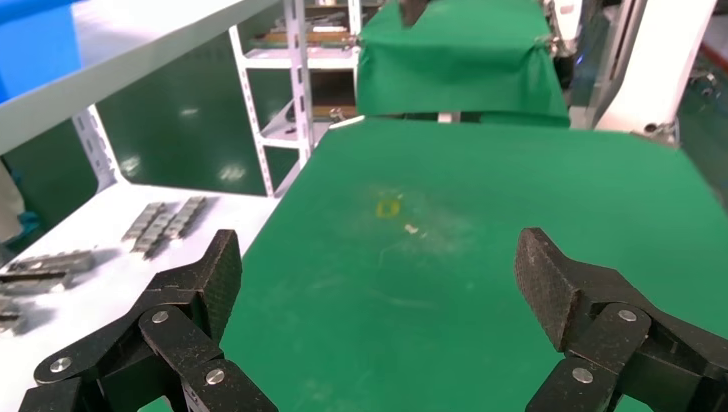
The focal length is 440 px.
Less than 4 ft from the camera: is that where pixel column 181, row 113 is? No.
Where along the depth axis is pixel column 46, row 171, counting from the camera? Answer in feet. About 8.0 ft.
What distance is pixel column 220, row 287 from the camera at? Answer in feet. About 0.4 ft.
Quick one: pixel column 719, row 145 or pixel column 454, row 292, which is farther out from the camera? Pixel column 719, row 145.
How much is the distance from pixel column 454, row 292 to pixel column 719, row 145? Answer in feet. About 9.7 ft.
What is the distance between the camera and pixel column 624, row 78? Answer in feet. About 5.8 ft.
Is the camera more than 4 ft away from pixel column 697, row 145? Yes.
